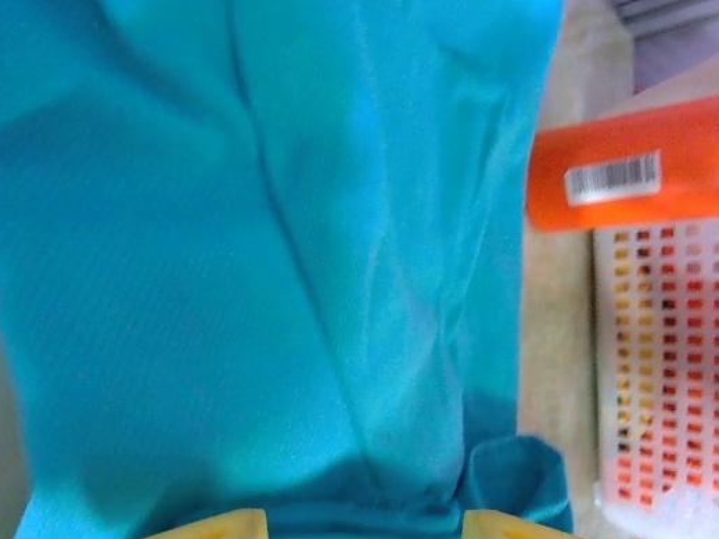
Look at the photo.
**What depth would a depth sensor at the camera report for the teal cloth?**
0.119 meters

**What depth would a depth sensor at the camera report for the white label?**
0.240 meters

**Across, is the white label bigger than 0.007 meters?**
Yes

